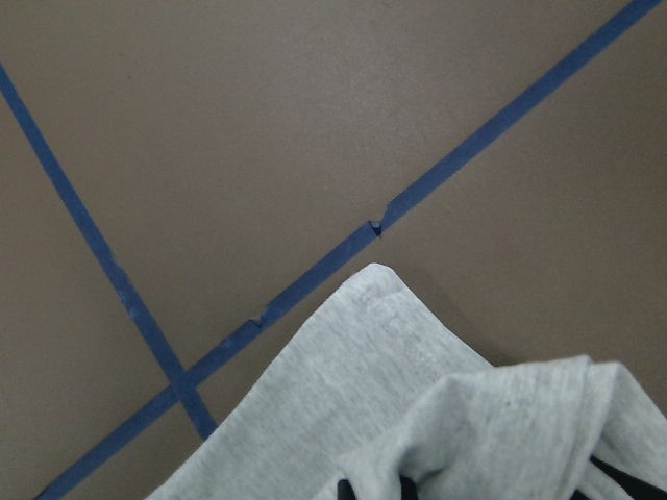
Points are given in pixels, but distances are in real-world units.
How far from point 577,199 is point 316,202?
126mm

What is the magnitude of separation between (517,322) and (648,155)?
9.8 cm

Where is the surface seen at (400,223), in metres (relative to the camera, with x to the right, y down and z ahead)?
(0.033, -0.012, 0.239)

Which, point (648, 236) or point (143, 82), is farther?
point (143, 82)

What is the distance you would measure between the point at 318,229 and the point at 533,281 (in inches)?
4.17

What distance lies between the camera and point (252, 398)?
0.225 m

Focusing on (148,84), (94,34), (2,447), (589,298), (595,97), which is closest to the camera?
(589,298)

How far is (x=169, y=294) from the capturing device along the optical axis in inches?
10.22

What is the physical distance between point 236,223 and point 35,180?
5.79 inches

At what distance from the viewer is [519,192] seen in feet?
0.754

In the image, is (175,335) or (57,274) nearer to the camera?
(175,335)

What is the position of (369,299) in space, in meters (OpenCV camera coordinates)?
(0.016, 0.024, 0.228)

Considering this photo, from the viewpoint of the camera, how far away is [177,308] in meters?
0.256

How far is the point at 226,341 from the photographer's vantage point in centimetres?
24.4

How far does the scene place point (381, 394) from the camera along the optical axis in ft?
0.704

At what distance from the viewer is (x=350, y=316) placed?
0.227 meters

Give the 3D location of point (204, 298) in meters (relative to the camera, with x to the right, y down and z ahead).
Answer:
(-0.068, 0.026, 0.254)

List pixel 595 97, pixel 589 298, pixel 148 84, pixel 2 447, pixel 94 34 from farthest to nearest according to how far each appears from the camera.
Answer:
pixel 94 34, pixel 148 84, pixel 2 447, pixel 595 97, pixel 589 298

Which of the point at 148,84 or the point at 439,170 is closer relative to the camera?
the point at 439,170

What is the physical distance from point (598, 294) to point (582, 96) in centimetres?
9.8

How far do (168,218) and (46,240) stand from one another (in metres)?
0.083

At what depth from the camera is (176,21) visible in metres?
0.316

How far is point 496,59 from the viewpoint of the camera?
251 mm
